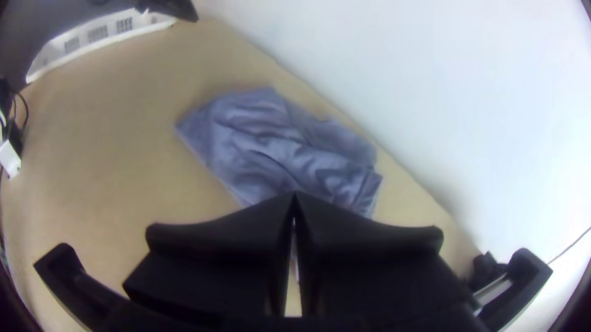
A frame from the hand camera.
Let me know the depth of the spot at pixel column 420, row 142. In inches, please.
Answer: 18.8 inches
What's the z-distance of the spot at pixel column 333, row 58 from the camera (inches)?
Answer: 21.4 inches
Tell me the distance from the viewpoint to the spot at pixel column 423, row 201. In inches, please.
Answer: 14.6 inches
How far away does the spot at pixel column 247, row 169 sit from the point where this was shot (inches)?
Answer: 10.3 inches
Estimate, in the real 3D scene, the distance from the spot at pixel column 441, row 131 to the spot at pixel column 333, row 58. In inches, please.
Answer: 13.5 inches
